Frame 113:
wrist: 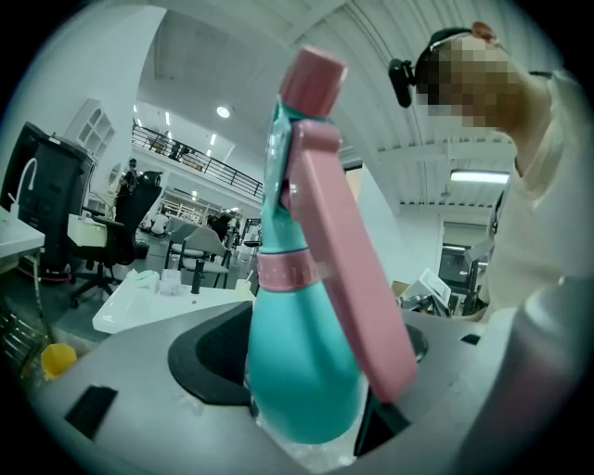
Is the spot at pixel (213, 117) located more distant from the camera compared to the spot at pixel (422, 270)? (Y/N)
Y.
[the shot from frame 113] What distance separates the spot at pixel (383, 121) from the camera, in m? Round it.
1.3m, roughly.
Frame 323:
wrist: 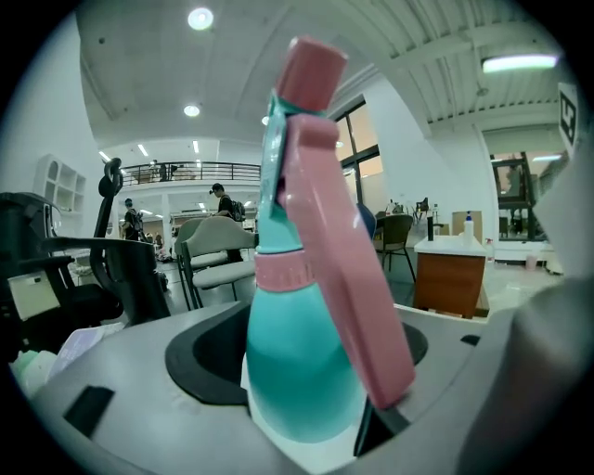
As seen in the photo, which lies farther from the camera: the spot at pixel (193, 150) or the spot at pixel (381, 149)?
Probably the spot at pixel (193, 150).
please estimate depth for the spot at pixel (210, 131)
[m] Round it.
Roughly 4.4m.
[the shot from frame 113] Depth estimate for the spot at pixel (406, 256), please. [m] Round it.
It's 2.8m away.
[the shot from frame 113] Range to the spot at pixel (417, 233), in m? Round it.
2.8m from the camera.
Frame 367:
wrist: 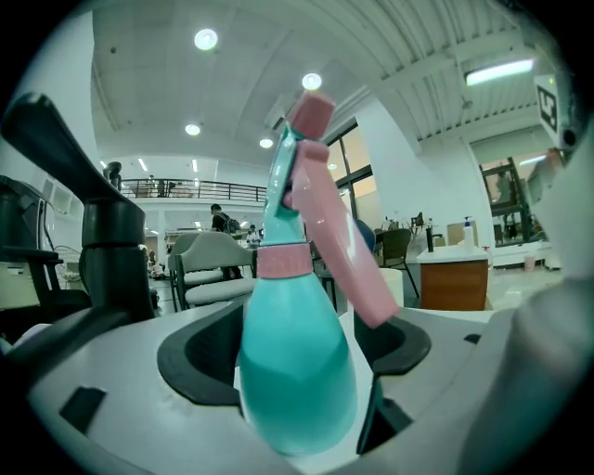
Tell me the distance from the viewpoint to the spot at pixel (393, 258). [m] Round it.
1.1m from the camera.
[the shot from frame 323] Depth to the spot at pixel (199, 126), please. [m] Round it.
4.0m from the camera.
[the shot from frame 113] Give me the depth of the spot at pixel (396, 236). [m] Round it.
It's about 3.1m away.
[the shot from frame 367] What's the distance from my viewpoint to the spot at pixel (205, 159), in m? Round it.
It's about 5.1m away.
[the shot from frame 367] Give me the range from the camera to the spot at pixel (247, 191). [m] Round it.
Depth: 6.1m.
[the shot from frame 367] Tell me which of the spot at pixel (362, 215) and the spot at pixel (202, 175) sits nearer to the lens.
That's the spot at pixel (362, 215).
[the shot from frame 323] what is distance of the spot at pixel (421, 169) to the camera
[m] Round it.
Roughly 2.3m from the viewpoint.
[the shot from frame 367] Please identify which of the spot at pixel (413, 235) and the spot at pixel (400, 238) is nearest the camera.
The spot at pixel (400, 238), by the look of it.
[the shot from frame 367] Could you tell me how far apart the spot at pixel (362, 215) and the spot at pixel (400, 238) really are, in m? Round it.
approx 3.3m
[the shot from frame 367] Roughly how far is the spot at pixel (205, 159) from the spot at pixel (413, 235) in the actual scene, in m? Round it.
Somewhere around 7.8m.
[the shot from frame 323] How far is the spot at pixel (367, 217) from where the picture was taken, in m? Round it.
Approximately 1.1m.
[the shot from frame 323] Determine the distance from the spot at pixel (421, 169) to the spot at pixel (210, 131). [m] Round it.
roughly 7.3m
